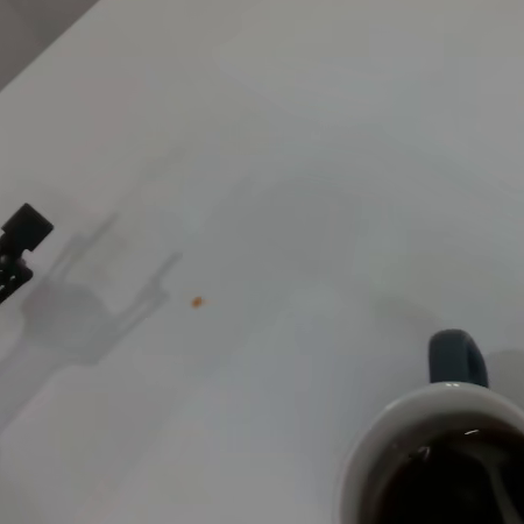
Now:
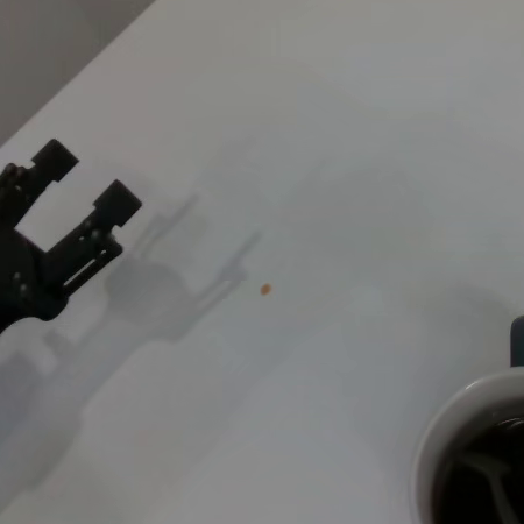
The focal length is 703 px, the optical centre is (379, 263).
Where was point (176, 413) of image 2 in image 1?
[97, 442]
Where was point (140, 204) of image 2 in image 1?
[51, 227]
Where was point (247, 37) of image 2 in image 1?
[169, 49]
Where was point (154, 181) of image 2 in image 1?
[72, 198]
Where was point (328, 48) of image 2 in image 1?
[252, 60]
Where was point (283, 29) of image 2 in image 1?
[206, 41]
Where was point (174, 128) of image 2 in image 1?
[93, 144]
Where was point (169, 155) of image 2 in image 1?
[88, 171]
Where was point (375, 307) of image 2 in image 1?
[303, 323]
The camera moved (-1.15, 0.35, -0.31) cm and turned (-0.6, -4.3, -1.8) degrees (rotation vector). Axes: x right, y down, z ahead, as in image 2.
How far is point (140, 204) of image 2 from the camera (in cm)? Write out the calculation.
In image 1: (51, 227)
Lens distortion: small
With the camera's turn undone = (51, 227) rotated by (0.6, 4.3, 1.8) degrees = (114, 212)
Shift in x = 114 - 140 = -26 px
Pixels from centre = 114 - 379 = -265 px
Depth = (focal length · move right - pixels from centre · move ahead) / shift = (703 · (-1.15) - (-265) · (-0.31)) / (-26) = (-808.45 - 82.15) / (-26) = -890.6 / (-26) = 34.3 cm
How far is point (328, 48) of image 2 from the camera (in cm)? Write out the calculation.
In image 1: (252, 60)
Lens distortion: small
With the camera's turn undone = (252, 60) rotated by (0.6, 4.3, 1.8) degrees = (312, 51)
Shift in x = 312 - 328 = -16 px
Pixels from centre = 312 - 379 = -67 px
Depth = (focal length · move right - pixels from centre · move ahead) / shift = (703 · (-1.15) - (-67) · (-0.31)) / (-16) = (-808.45 - 20.77) / (-16) = -829.22 / (-16) = 51.8 cm
